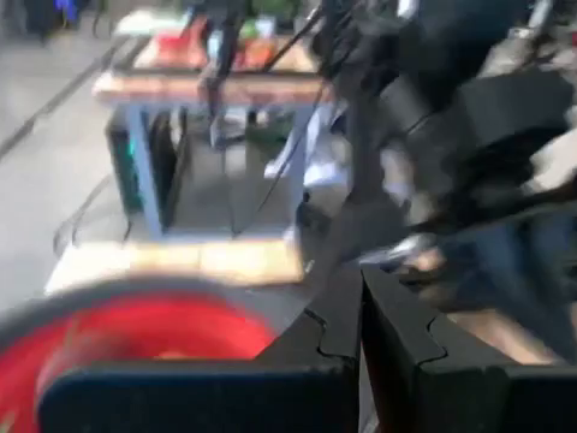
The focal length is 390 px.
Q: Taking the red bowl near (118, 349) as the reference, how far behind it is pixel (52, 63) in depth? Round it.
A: About 385 cm.
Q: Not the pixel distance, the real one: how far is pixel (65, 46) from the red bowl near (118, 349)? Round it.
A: About 537 cm.
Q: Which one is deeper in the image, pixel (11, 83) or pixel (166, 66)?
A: Pixel (11, 83).
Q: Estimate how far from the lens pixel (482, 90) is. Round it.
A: About 18 cm.
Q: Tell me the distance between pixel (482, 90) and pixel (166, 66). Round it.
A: About 142 cm.
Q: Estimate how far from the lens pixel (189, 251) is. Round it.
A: About 59 cm.
